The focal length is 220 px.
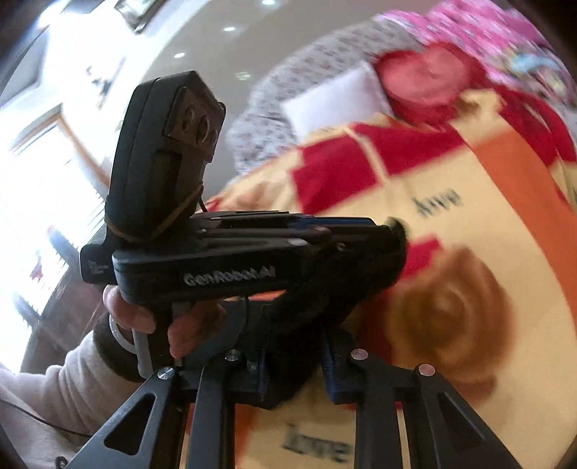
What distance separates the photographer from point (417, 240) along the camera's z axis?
7.62 inches

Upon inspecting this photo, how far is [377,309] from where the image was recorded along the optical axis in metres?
0.175

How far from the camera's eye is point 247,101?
41.67 inches

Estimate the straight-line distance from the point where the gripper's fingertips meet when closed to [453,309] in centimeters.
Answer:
12.2

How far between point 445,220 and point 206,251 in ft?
0.717

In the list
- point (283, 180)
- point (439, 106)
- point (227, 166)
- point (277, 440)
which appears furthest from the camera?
point (227, 166)

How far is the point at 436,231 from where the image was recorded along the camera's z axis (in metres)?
0.184

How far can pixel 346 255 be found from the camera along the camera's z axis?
0.108 metres

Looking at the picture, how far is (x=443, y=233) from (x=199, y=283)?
8.29 inches

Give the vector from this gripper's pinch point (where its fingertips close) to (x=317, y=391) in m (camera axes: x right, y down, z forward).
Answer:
(0.021, 0.072, 0.023)

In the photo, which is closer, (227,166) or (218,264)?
(218,264)

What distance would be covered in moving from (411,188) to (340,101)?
617mm

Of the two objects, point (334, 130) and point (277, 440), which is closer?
point (277, 440)

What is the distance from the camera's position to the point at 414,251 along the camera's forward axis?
18.8 cm

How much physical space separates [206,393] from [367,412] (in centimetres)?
5.2

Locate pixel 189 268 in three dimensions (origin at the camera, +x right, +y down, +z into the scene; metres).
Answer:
(-0.033, 0.004, 0.068)

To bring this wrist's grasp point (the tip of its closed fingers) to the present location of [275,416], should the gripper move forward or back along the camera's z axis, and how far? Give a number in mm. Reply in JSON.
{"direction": "forward", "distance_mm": 24}

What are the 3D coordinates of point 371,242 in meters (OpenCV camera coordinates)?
(0.044, -0.007, 0.115)

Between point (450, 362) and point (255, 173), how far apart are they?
0.574 meters

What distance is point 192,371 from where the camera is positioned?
75mm

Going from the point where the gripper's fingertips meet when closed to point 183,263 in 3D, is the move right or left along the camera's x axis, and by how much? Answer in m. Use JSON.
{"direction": "left", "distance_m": 0.036}

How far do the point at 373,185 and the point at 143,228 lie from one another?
26.9 cm

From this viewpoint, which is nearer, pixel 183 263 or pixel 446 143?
pixel 183 263

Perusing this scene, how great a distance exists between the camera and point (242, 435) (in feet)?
0.497

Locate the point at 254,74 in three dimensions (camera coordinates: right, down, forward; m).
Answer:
(-0.196, -0.998, 0.911)

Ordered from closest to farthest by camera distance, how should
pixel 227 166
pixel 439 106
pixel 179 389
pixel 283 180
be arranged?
pixel 179 389 < pixel 283 180 < pixel 439 106 < pixel 227 166

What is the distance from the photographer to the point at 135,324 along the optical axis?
0.086 m
